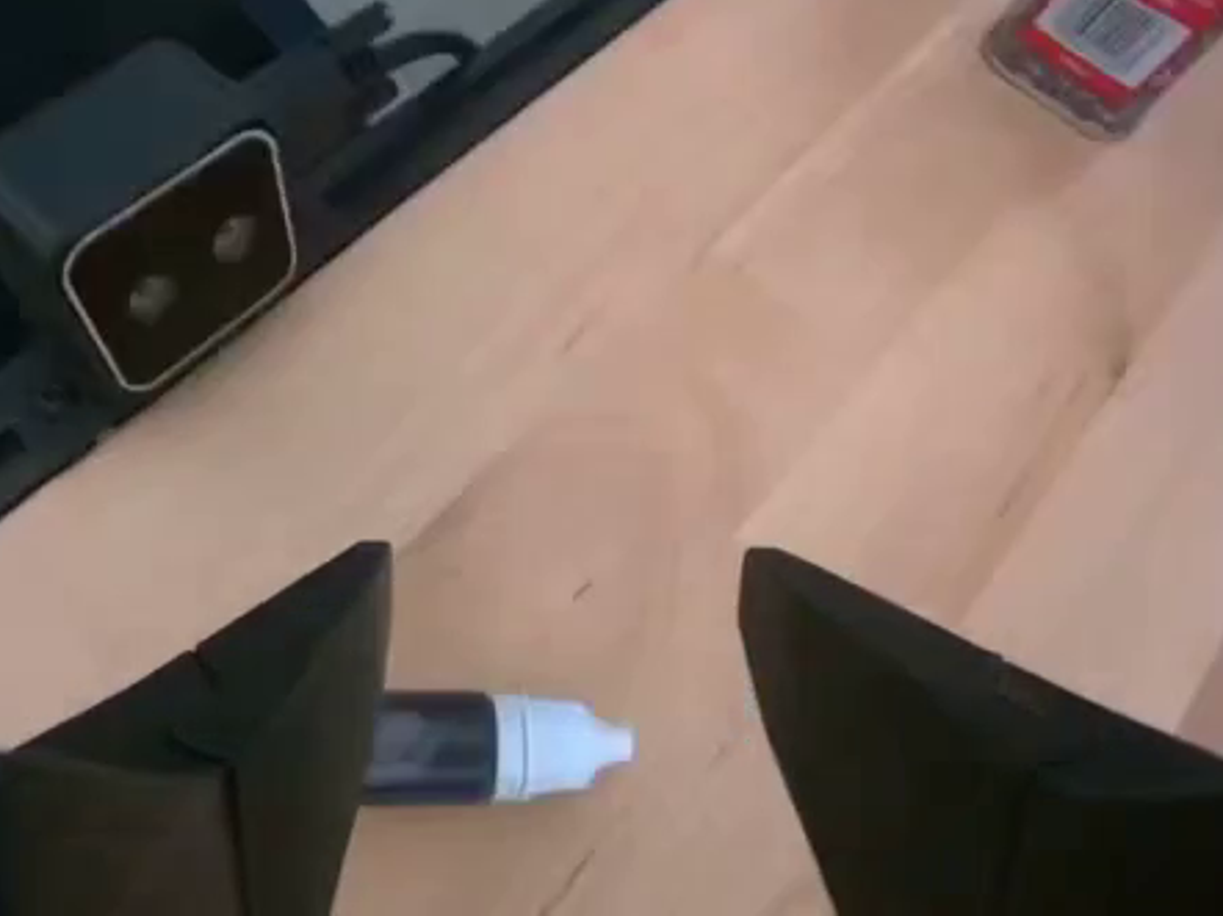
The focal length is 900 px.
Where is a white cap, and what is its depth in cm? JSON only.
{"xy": [504, 745], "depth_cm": 14.7}
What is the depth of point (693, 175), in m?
0.220
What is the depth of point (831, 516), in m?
0.189
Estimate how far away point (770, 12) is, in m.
0.246
